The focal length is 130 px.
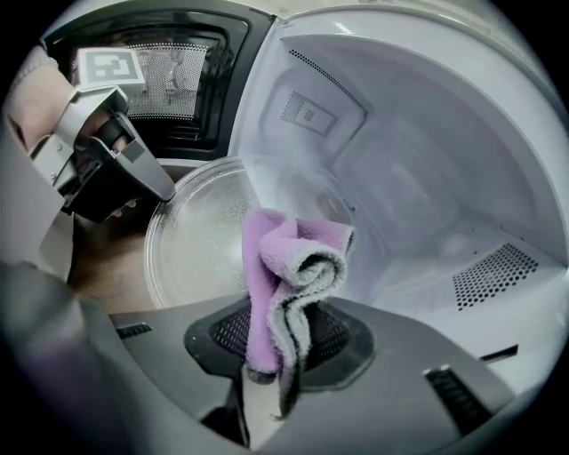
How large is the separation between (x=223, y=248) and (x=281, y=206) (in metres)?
0.09

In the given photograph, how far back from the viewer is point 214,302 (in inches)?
2.96

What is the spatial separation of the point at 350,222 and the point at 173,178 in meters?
0.32

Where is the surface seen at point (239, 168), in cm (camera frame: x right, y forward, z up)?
(-6.7, 18.5, 8.6)

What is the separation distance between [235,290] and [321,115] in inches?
13.36

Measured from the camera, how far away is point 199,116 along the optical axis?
0.485ft

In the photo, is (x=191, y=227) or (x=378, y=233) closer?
(x=191, y=227)

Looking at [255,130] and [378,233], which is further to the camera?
[378,233]

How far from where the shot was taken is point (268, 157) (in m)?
0.23

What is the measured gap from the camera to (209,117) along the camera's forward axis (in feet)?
0.49

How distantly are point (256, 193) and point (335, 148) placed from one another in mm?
260

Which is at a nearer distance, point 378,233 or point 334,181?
point 378,233

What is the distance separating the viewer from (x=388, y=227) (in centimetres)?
26.1

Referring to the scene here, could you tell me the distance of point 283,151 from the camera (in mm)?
252

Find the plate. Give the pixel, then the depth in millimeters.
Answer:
[200, 240], 147 millimeters

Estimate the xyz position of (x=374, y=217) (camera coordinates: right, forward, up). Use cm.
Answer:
(21.3, 28.4, 2.2)

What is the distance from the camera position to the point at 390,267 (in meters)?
0.19

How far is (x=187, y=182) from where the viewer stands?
0.498ft

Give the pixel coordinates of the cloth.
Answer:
[290, 267]
